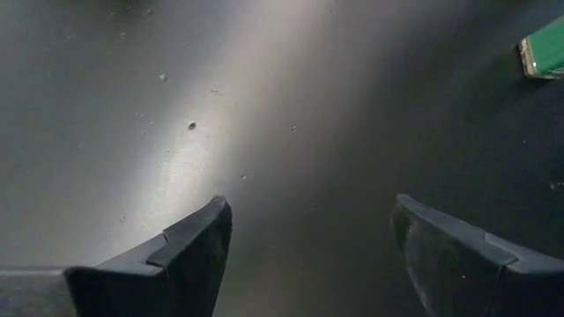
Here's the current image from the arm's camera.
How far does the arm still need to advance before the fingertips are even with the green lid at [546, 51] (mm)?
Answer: 190mm
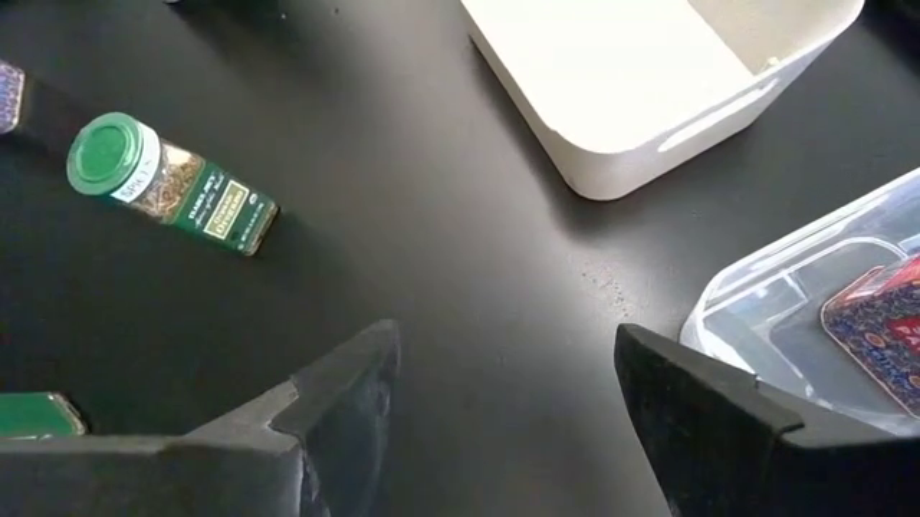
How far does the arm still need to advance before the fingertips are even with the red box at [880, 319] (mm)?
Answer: 79mm
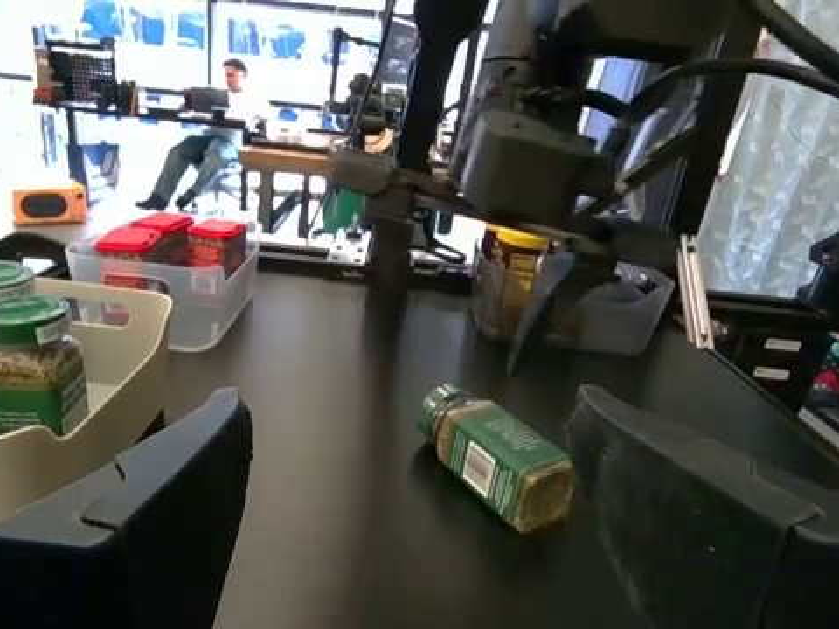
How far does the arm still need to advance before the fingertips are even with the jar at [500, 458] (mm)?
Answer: 192mm
